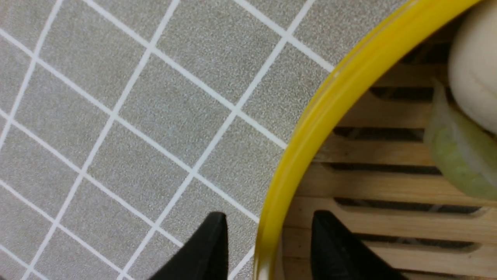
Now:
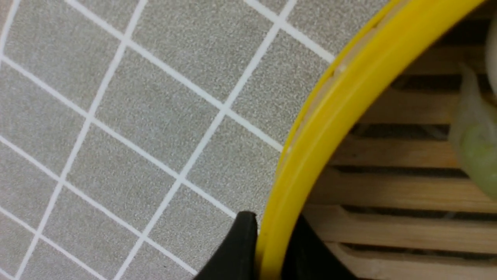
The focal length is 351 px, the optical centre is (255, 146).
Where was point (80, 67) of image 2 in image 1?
[108, 70]
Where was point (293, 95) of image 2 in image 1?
[297, 99]
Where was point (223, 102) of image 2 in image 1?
[234, 104]
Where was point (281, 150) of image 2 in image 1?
[285, 147]
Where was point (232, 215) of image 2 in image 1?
[238, 207]
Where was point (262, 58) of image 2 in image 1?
[271, 66]
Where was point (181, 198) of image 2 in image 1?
[193, 190]
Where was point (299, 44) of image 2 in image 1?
[303, 55]
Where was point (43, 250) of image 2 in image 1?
[59, 239]
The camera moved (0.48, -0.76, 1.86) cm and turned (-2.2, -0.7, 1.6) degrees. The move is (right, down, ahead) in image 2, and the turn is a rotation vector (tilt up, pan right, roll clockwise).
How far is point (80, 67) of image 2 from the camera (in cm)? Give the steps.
Match in image 1: (108, 70)
Lens distortion: small
Without the rotation = (108, 70) rotated by (2.2, 0.7, -1.6) degrees = (109, 60)
Shift in x = 109 − 80 = 29 px
Pixels from centre = 109 − 255 = -146 px
Depth = (focal length × move right − pixels from centre × move ahead) / shift = (351 × 0.48 − (-146) × 1.86) / 29 = (168.48 − (-271.56)) / 29 = 440.04 / 29 = 15.2 cm
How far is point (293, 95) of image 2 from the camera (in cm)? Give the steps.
Match in image 1: (297, 99)
Lens distortion: small
Without the rotation = (297, 99) rotated by (2.2, 0.7, -1.6) degrees = (300, 84)
Shift in y = 84 − 95 = -11 px
Pixels from centre = 84 − 146 = -62 px
Depth = (focal length × move down − pixels from centre × move ahead) / shift = (351 × (-0.76) − (-62) × 1.86) / (-11) = (-266.76 − (-115.32)) / (-11) = -151.44 / (-11) = 13.8 cm
